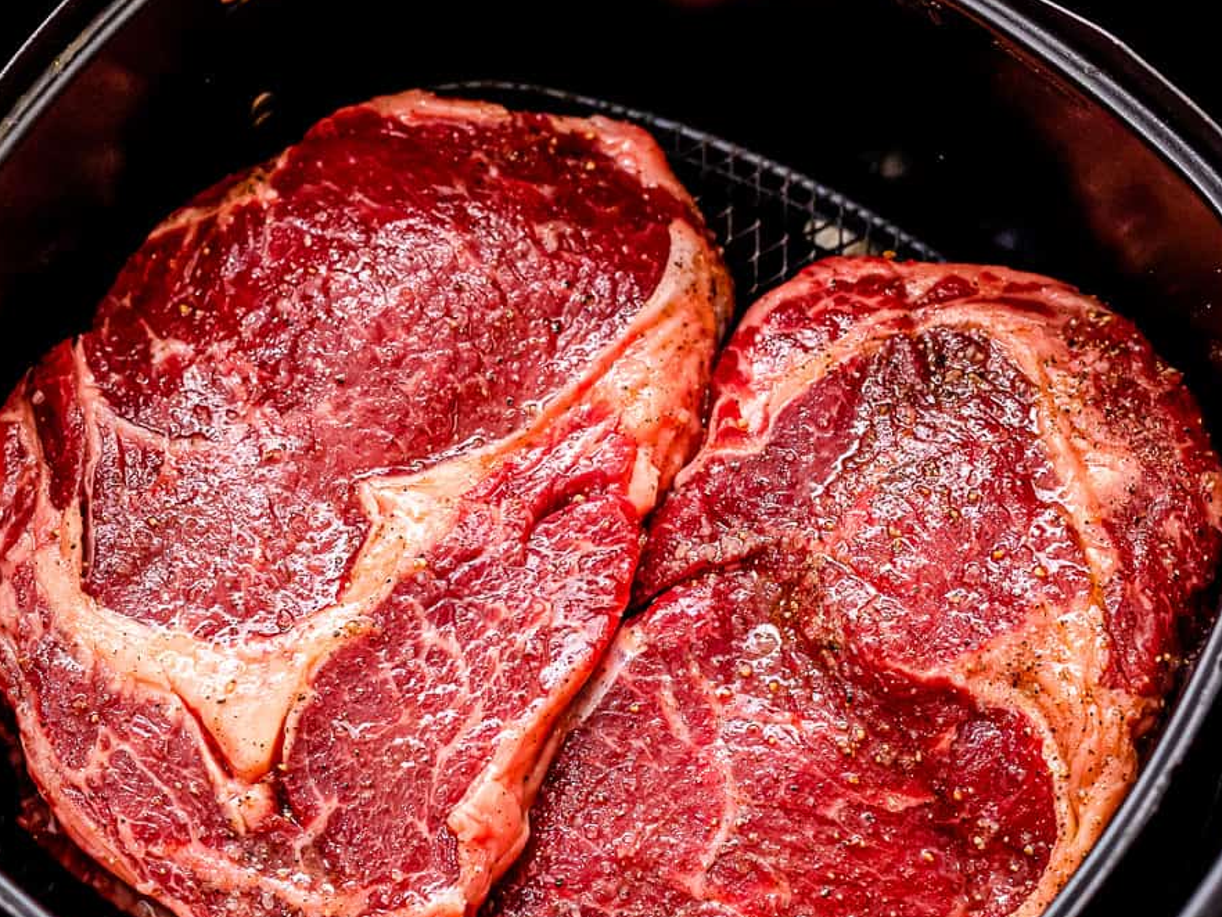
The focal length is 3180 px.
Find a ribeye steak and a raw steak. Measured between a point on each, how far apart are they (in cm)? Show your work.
Ribeye steak: pixel (337, 522), depth ~ 53.4 cm
Raw steak: pixel (843, 718), depth ~ 51.8 cm
Difference across the image ~ 8.9 cm
Depth difference = 53.4 - 51.8 = 1.6 cm
Straight-line distance = sqrt(difference across the image**2 + depth difference**2) = sqrt(8.9**2 + 1.6**2) = 9.0 cm
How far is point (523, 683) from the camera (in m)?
0.519
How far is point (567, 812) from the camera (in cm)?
52.3
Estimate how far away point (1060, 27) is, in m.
0.513
